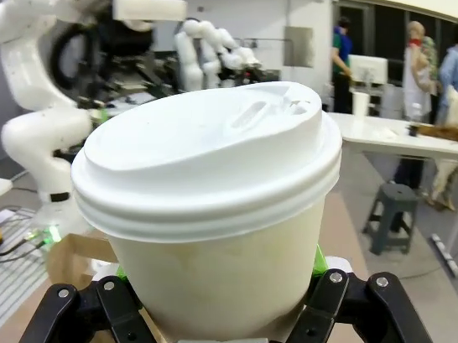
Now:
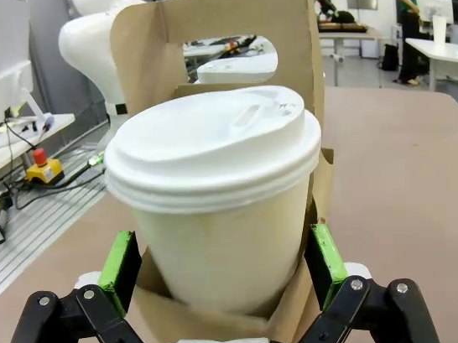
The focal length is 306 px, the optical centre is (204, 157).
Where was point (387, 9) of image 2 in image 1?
[321, 68]
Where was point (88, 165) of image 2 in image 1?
[24, 240]
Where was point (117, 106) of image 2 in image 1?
[51, 195]
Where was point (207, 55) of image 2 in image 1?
hidden
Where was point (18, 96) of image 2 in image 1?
out of view
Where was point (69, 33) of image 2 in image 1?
[11, 130]
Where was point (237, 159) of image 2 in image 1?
moved
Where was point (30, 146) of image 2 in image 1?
out of view
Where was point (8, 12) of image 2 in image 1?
out of view
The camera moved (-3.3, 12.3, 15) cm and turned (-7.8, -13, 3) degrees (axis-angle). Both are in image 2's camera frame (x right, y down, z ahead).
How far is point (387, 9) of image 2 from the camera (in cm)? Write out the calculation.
In image 1: (321, 68)
Lens distortion: too large to triangulate
Depth ~ 463.3 cm
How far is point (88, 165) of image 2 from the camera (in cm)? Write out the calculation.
In image 1: (24, 240)
Lens distortion: too large to triangulate
Depth ~ 70.0 cm
